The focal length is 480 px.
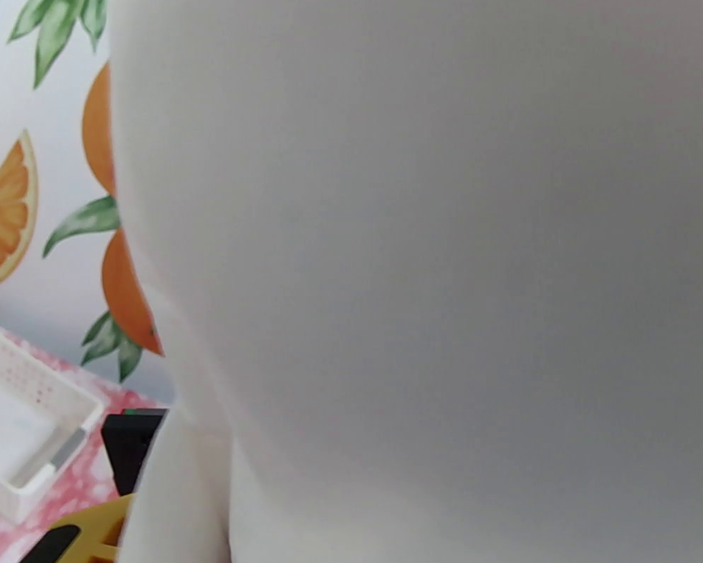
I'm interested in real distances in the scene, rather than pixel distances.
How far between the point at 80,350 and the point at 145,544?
813 mm

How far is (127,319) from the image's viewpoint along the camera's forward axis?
730 millimetres

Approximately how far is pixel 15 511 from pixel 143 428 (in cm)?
42.5

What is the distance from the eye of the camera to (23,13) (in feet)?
1.70

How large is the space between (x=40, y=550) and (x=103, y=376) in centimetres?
82.2

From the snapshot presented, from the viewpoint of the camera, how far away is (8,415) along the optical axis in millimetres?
499

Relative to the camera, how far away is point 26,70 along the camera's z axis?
0.56m

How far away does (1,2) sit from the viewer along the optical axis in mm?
497

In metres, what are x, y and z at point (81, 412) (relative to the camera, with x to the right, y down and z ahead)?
(-0.354, 0.181, 0.540)

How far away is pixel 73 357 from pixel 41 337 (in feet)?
0.23

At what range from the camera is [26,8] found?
0.52 metres

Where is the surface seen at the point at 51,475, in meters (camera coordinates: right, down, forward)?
(-0.313, 0.214, 0.397)

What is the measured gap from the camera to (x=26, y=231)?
649 millimetres

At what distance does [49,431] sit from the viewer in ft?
1.72

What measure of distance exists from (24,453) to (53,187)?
414 millimetres

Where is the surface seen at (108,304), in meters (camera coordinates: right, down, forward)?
(-0.400, 0.042, 0.716)

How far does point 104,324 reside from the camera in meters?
0.73

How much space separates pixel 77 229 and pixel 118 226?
3.01 inches
